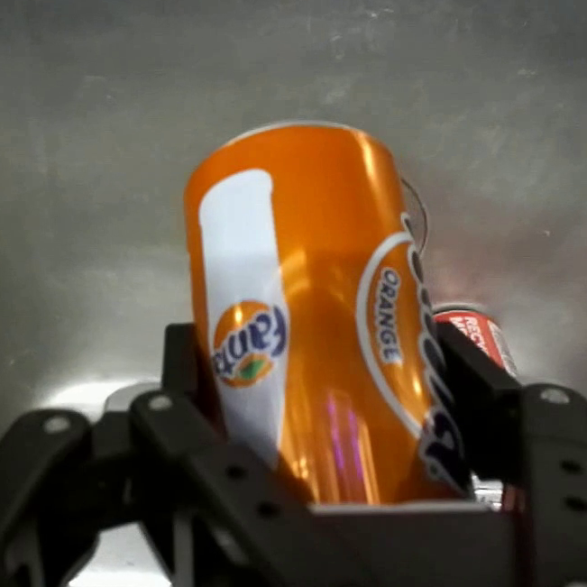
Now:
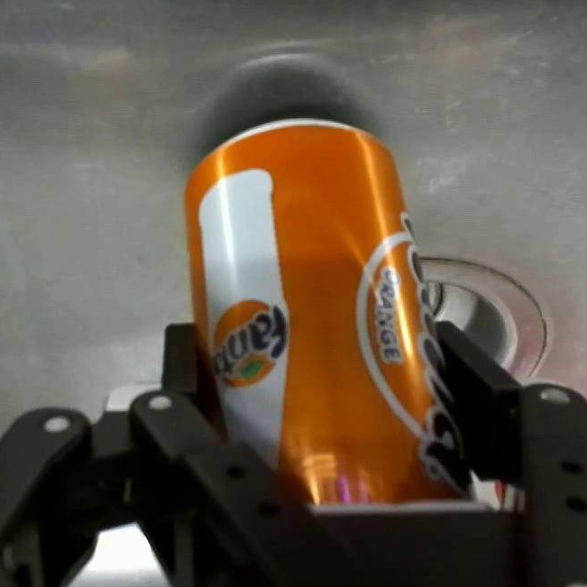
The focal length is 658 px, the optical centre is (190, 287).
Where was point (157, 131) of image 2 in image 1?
[140, 52]
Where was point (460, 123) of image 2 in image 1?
[342, 51]
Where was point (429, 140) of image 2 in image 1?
[323, 63]
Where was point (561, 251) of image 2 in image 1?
[425, 149]
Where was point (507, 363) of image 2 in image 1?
hidden
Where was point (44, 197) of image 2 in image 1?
[63, 100]
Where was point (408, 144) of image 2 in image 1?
[309, 66]
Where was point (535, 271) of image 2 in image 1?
[409, 166]
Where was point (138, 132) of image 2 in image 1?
[127, 53]
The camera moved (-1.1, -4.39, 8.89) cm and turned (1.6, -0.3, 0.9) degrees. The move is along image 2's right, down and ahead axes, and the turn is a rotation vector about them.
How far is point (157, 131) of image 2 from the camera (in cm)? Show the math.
Same point in image 1: (140, 52)
Lens distortion: small
Corrected for the turn = (140, 52) rotated by (-1.6, 0.3, -0.9) degrees = (140, 73)
Parallax in y = 73 − 131 = -58 px
Pixels from centre = 73 − 287 = -214 px
Depth = (focal length × move down − pixels from centre × move ahead) / parallax = (658 × (-4.39) − (-214) × 8.89) / (-58) = (-2888.62 − (-1902.46)) / (-58) = -986.16 / (-58) = 17.0 cm
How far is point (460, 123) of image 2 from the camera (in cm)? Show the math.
Same point in image 1: (342, 51)
Lens distortion: small
Corrected for the turn = (342, 51) rotated by (-1.6, 0.3, -0.9) degrees = (341, 69)
Parallax in x = 341 − 460 = -119 px
Pixels from centre = 341 − 190 = 151 px
Depth = (focal length × move right − pixels from centre × move ahead) / parallax = (658 × (-1.1) − 151 × 8.89) / (-119) = (-723.8 − 1342.39) / (-119) = -2066.19 / (-119) = 17.4 cm
